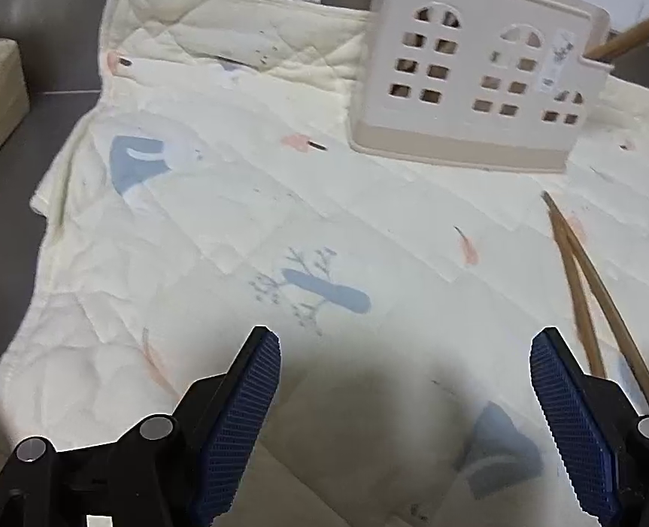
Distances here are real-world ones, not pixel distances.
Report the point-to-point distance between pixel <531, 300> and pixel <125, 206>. 24.1 cm
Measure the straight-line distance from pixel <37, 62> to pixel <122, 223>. 24.0 cm
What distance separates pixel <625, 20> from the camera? 38.5 cm
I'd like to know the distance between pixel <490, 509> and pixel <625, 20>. 51.1 cm
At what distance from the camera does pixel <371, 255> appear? 25.8 cm
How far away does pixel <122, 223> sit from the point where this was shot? 24.4 cm
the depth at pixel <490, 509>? 15.9 cm
